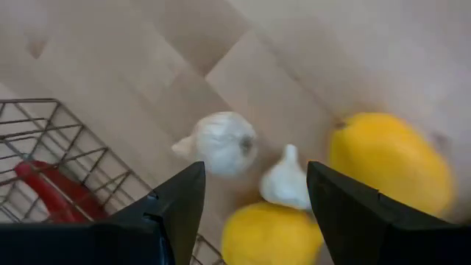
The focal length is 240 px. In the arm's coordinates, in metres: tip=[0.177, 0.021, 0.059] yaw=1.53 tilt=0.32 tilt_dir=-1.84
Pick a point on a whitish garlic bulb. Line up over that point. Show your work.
Whitish garlic bulb: at (219, 144)
Going straight down, the gripper lands at: (277, 135)
Gap right in the picture ≈ -0.028 m
Gap up in the picture ≈ 0.003 m
Picture right, in the arm's axes = (cos(yaw), sin(yaw)) = (cos(1.53), sin(1.53)) = (0.041, 0.999)
Picture up, in the arm's axes = (-sin(yaw), cos(yaw)) = (-0.999, 0.041)
Move = gap right · picture right + gap up · picture up = -0.028 · (0.041, 0.999) + 0.003 · (-0.999, 0.041) = (-0.004, -0.028) m
New position = tip + move = (0.177, 0.021) + (-0.004, -0.028) = (0.173, -0.007) m
Distance to move = √((-0.004)² + (-0.028)²) = 0.028 m
Lined up already (within 0.02 m)? 0.028 ≥ 0.02, so no
